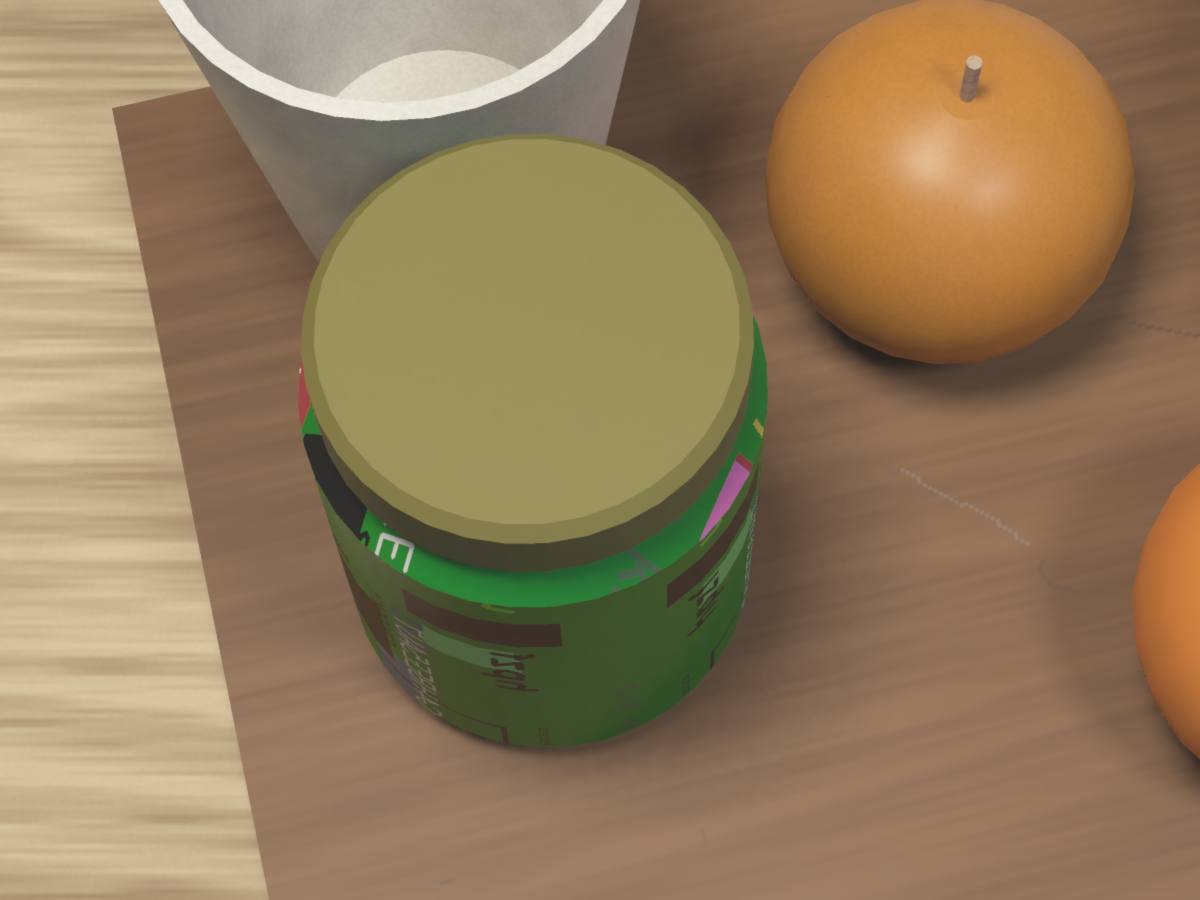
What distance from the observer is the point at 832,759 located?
0.426 meters

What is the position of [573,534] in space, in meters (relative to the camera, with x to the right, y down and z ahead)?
(-0.004, 0.011, 0.341)

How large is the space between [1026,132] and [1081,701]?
9.6cm

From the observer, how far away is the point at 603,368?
0.348 metres

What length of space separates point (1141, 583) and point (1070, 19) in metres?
0.129

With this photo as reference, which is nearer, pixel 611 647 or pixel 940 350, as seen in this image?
pixel 611 647

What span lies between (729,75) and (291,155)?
111 mm

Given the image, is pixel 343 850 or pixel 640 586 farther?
pixel 343 850

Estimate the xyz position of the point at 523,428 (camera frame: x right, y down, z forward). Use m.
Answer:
(-0.010, -0.003, 0.345)

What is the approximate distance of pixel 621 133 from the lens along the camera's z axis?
0.473 metres

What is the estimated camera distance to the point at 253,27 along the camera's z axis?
435 millimetres

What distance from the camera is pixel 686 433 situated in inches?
13.56

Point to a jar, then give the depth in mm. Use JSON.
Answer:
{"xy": [537, 434], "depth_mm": 345}

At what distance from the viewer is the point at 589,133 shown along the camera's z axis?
1.359ft

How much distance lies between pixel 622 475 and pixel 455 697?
0.078m

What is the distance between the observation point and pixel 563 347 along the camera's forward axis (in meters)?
0.350

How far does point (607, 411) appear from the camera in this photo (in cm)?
34.6

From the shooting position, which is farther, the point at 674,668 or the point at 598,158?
the point at 674,668
